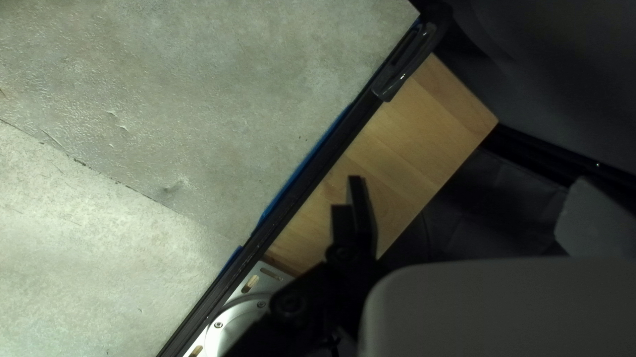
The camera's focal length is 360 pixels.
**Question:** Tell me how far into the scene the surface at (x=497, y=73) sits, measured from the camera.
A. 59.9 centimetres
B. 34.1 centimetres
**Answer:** B

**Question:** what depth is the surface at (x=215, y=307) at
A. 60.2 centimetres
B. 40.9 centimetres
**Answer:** B

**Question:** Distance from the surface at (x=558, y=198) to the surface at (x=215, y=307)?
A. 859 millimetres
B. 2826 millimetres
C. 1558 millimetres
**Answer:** C

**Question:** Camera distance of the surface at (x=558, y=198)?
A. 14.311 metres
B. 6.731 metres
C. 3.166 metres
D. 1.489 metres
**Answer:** D

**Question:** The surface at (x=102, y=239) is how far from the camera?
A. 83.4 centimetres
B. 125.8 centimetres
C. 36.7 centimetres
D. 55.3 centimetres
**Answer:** C

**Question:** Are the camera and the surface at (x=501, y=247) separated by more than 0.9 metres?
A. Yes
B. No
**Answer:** A

